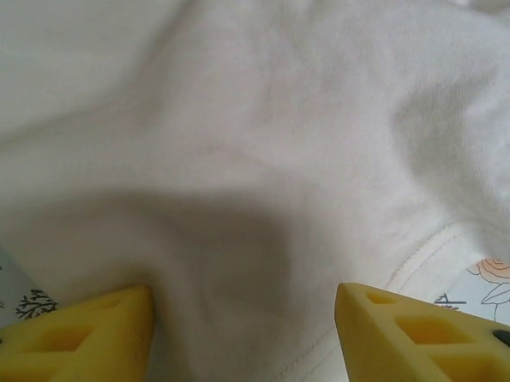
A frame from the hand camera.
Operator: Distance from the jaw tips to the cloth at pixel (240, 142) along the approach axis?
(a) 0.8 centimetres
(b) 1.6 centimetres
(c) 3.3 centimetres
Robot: (c)
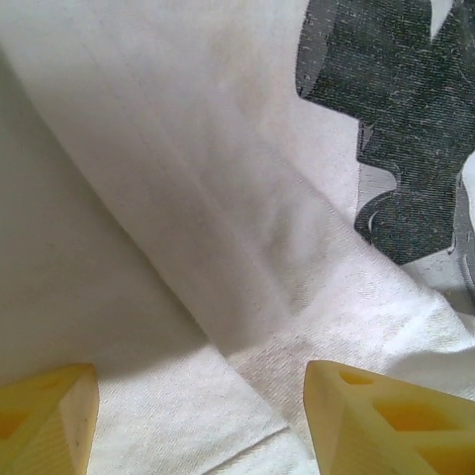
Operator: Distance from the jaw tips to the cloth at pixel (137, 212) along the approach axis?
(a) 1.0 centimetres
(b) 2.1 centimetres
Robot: (b)
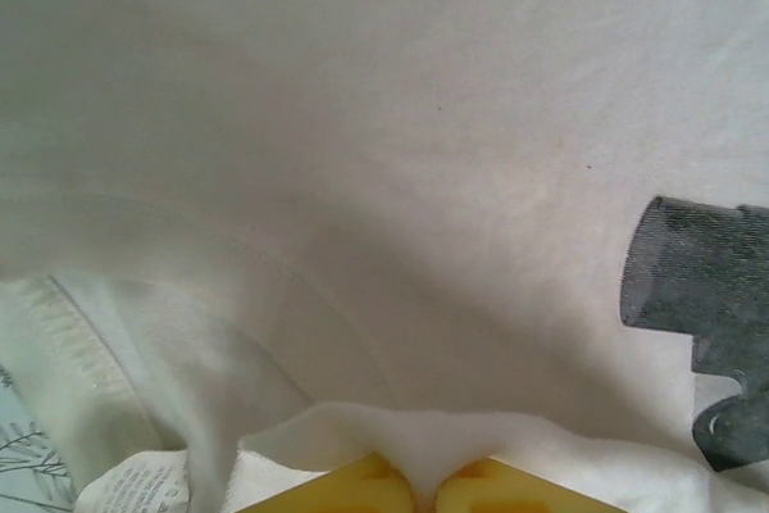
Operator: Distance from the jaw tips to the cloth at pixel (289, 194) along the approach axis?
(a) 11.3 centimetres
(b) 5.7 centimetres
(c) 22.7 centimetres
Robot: (b)
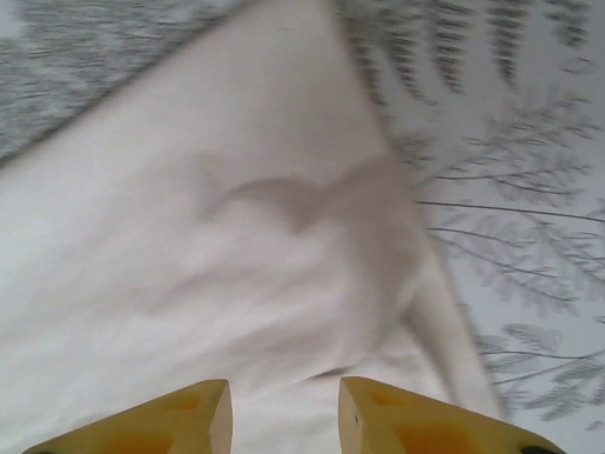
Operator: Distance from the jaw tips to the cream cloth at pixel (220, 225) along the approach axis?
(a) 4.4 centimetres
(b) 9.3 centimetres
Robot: (b)
